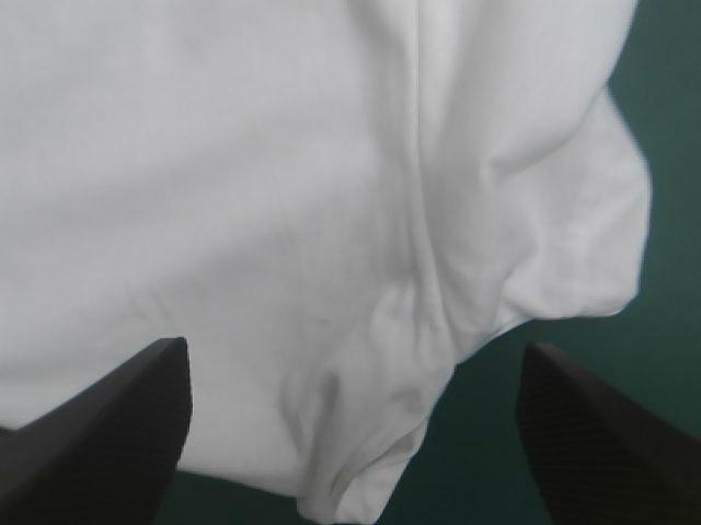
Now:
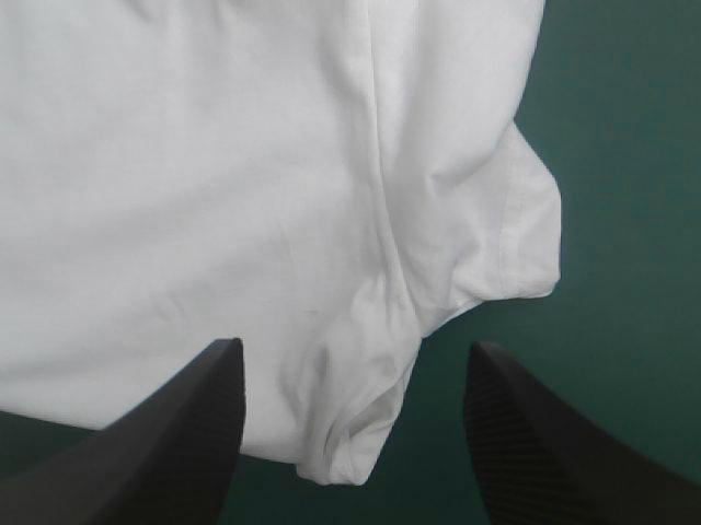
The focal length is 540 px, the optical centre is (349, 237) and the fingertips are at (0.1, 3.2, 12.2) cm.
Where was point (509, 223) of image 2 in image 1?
[579, 220]
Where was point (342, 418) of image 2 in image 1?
[354, 461]
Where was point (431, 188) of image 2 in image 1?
[487, 177]
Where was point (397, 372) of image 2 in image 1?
[423, 409]
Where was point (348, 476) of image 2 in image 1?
[357, 517]
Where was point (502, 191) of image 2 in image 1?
[574, 180]
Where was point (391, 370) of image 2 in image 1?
[417, 405]
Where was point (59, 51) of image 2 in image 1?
out of view
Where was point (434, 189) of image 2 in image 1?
[491, 179]
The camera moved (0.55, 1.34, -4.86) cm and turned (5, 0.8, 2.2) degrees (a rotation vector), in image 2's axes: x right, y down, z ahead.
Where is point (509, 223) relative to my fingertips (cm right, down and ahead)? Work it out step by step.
Same point in image 1: (579, 220)
Lens distortion: small
Corrected for the turn = (579, 220) rotated by (-5, -0.8, -2.2) degrees = (570, 258)
Parallax in x = 570 - 509 = 61 px
Pixels from centre = 570 - 349 = 221 px
Depth = (focal length * move right - pixels from centre * move ahead) / parallax = (540 * 0.55 - 221 * (-4.86)) / 61 = (297 - (-1074.06)) / 61 = 1371.06 / 61 = 22.5 cm
Right of the camera = (x - centre x) * depth / focal length = (509 - 349) * 22.5 / 540 = 6.7 cm
Down from the camera = (y - centre y) * depth / focal length = (223 - 237) * 22.5 / 540 = -0.6 cm
From the fingertips = (right, down, depth) - fingertips = (6.7, -0.6, 22.5) - (0.1, 3.2, 12.2) = (6.6, -3.8, 10.3) cm
Would the fingertips close on that exact spot? no
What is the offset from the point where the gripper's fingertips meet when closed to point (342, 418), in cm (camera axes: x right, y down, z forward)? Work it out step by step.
Same point in image 1: (354, 461)
Lens distortion: small
Corrected for the turn = (354, 461) rotated by (-5, -0.8, -2.2) degrees = (356, 518)
Parallax in y = 518 - 418 = 100 px
Pixels from centre = 518 - 237 = 281 px
Depth = (focal length * move down - pixels from centre * move ahead) / parallax = (540 * 1.34 - 281 * (-4.86)) / 100 = (723.6 - (-1365.66)) / 100 = 2089.26 / 100 = 20.9 cm
Right of the camera = (x - centre x) * depth / focal length = (342 - 349) * 20.9 / 540 = -0.3 cm
Down from the camera = (y - centre y) * depth / focal length = (418 - 237) * 20.9 / 540 = 7.0 cm
From the fingertips = (right, down, depth) - fingertips = (-0.3, 7.0, 20.9) - (0.1, 3.2, 12.2) = (-0.4, 3.8, 8.7) cm
Would the fingertips close on that exact spot? no
